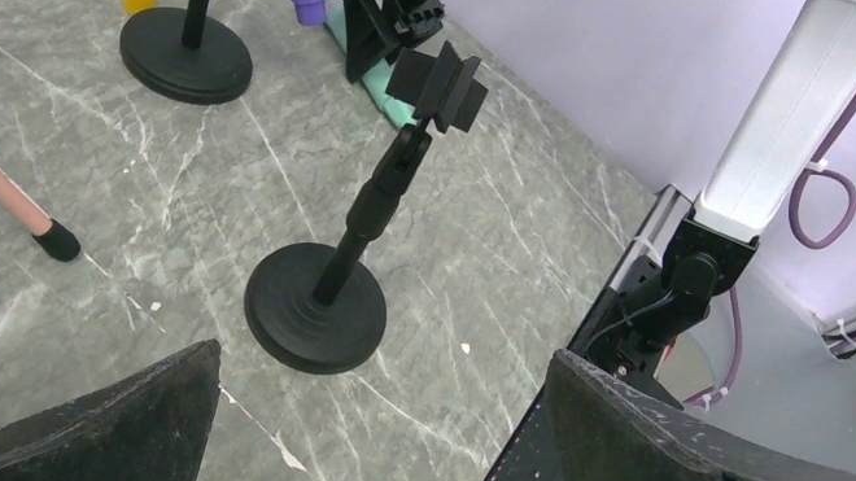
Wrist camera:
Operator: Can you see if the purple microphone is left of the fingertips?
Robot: Yes
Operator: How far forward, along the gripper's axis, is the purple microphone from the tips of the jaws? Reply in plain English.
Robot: Measured along the approach axis, the fingertips are short of the purple microphone by 391 millimetres.
